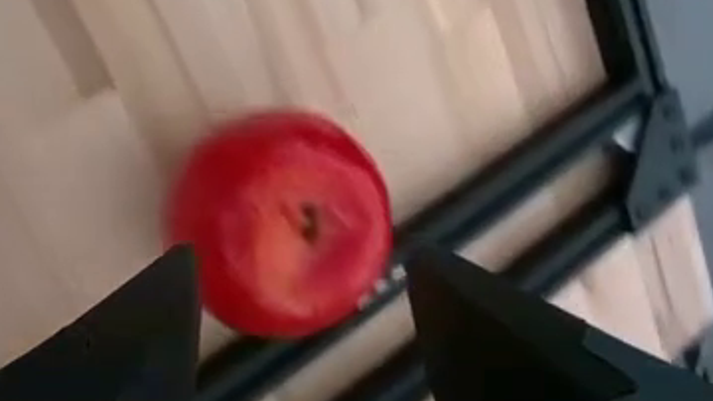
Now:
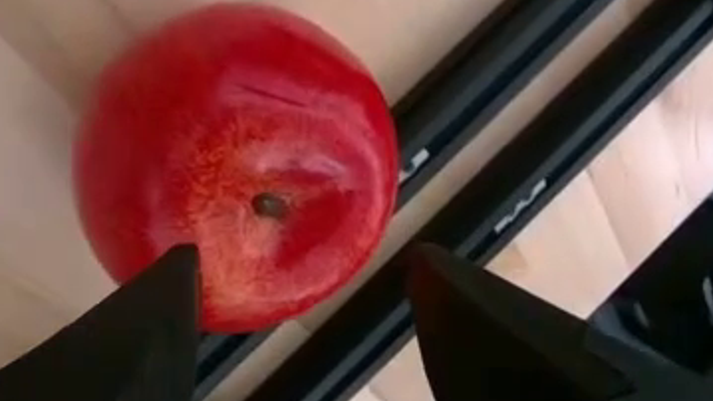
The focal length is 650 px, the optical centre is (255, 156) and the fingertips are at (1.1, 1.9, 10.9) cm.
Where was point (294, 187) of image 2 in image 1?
[323, 218]
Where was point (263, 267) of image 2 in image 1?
[296, 267]
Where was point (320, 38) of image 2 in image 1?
[346, 134]
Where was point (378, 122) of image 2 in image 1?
[380, 192]
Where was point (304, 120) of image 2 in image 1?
[334, 171]
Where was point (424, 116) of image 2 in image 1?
[405, 240]
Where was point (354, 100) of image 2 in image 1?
[366, 172]
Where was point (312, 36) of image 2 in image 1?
[341, 132]
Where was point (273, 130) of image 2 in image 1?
[312, 174]
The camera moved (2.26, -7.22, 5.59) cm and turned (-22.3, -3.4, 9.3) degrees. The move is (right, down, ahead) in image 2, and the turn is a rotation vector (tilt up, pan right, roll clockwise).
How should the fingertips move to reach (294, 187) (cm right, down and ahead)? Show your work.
Match in image 1: (323, 218)
Lens distortion: small
Without the rotation = (323, 218) rotated by (22.3, 3.4, -9.3) degrees = (355, -56)
Shift in y = -56 - 187 = -243 px
Pixels from centre = -56 - 156 = -212 px
Depth = (focal length * move down - pixels from centre * move ahead) / shift = (650 * (-7.22) - (-212) * 5.59) / (-243) = (-4693 - (-1185.08)) / (-243) = -3507.92 / (-243) = 14.4 cm
Right of the camera = (x - centre x) * depth / focal length = (294 - 255) * 14.4 / 650 = 0.9 cm
Down from the camera = (y - centre y) * depth / focal length = (187 - 156) * 14.4 / 650 = 0.7 cm
From the fingertips = (right, down, depth) - fingertips = (0.9, 0.7, 14.4) - (1.1, 1.9, 10.9) = (-0.2, -1.2, 3.5) cm
Would the fingertips close on that exact spot? no
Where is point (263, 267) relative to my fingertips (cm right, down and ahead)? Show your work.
Match in image 1: (296, 267)
Lens distortion: small
Without the rotation = (296, 267) rotated by (22.3, 3.4, -9.3) degrees = (333, 0)
Shift in y = 0 - 267 = -267 px
Pixels from centre = 0 - 156 = -156 px
Depth = (focal length * move down - pixels from centre * move ahead) / shift = (650 * (-7.22) - (-156) * 5.59) / (-267) = (-4693 - (-872.04)) / (-267) = -3820.96 / (-267) = 14.3 cm
Right of the camera = (x - centre x) * depth / focal length = (263 - 255) * 14.3 / 650 = 0.2 cm
Down from the camera = (y - centre y) * depth / focal length = (267 - 156) * 14.3 / 650 = 2.4 cm
From the fingertips = (right, down, depth) - fingertips = (0.2, 2.4, 14.3) - (1.1, 1.9, 10.9) = (-0.9, 0.5, 3.4) cm
Would the fingertips close on that exact spot? no
